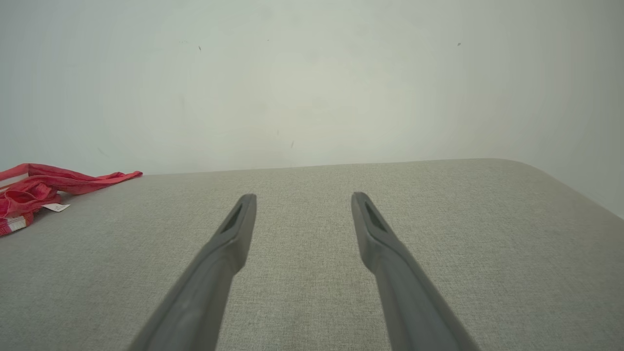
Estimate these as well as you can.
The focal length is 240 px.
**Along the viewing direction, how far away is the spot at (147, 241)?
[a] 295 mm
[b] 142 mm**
[a]

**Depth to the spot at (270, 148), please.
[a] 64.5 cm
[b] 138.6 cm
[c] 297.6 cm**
[a]

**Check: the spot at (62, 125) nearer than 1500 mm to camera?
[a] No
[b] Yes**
[b]

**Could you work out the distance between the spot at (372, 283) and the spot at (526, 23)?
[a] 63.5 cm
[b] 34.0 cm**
[a]

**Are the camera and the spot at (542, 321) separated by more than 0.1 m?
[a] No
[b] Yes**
[b]

